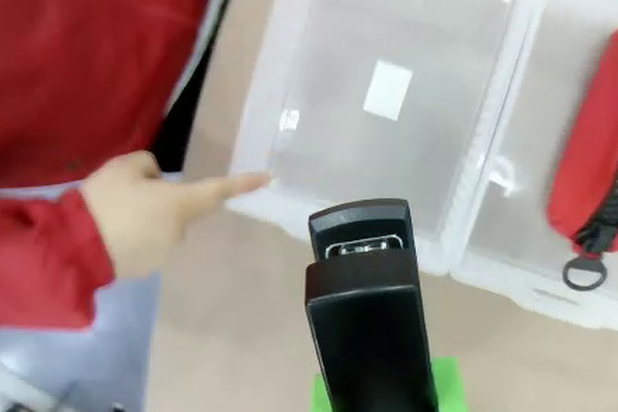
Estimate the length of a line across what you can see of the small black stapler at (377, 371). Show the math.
Physical size ~ 2.6 cm
Edge pixels: (324, 379), (430, 364)
Size in pixels = sqrt((430 - 324)**2 + (379 - 364)**2) = 107 px
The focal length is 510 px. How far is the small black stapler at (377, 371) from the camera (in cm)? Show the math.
Depth = focal length * physical size / size in pixels = 510 * 2.6 / 107 = 12.4 cm
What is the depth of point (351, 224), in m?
0.145
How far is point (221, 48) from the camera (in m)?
0.450
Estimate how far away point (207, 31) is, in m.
0.478
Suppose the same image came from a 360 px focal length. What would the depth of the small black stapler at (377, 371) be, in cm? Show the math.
Depth = focal length * physical size / size in pixels = 360 * 2.6 / 107 = 8.7 cm
